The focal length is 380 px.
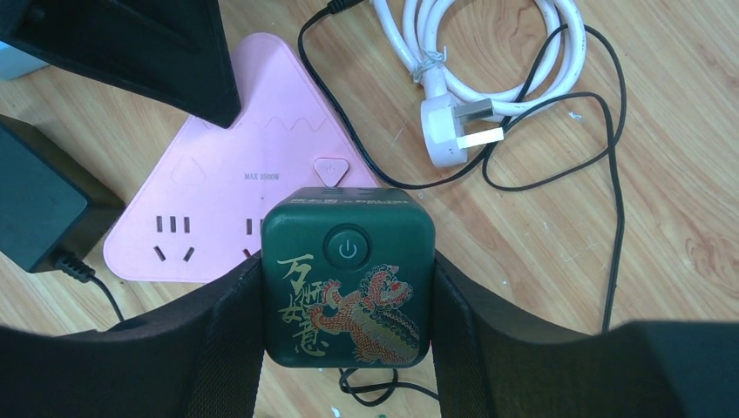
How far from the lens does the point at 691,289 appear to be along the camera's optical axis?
0.717ft

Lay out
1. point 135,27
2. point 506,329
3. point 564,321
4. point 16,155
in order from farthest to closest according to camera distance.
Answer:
point 564,321, point 16,155, point 135,27, point 506,329

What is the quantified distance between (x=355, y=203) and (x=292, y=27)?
142mm

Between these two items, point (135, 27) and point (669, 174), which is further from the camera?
point (669, 174)

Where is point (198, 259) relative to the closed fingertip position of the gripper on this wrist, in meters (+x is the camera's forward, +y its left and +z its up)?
(0.025, 0.072, -0.005)

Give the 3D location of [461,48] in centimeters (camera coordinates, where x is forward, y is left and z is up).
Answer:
(21.7, -5.5, 9.2)

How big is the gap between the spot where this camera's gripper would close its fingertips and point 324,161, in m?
0.05

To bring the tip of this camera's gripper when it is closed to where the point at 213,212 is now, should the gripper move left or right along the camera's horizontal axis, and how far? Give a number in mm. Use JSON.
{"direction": "left", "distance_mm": 64}

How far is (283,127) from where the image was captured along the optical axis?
17.0cm

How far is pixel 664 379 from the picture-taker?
0.03 metres

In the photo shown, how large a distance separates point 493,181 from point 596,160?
0.204 feet

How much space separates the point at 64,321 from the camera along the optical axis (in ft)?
0.67

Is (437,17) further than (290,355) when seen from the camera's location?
Yes

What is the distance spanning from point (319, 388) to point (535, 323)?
0.16m

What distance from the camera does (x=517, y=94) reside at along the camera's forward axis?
0.21m

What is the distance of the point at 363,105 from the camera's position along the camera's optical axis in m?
0.21

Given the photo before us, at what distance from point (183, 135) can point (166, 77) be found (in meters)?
0.04

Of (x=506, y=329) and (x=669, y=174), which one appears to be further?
(x=669, y=174)

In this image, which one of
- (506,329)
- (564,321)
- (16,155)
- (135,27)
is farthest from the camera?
(564,321)

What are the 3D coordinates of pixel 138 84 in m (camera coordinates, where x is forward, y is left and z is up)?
(0.128, 0.078, 0.042)

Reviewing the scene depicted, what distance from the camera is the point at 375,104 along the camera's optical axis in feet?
0.70

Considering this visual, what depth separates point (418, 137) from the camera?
8.44 inches

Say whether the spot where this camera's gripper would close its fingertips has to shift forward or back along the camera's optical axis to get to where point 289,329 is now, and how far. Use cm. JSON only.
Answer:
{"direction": "back", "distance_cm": 2.7}

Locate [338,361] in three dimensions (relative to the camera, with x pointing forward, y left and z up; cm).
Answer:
(12.4, 0.9, -5.2)

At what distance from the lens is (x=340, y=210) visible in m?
0.12

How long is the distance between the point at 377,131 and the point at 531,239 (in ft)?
0.35

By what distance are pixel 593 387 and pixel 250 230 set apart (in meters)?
0.15
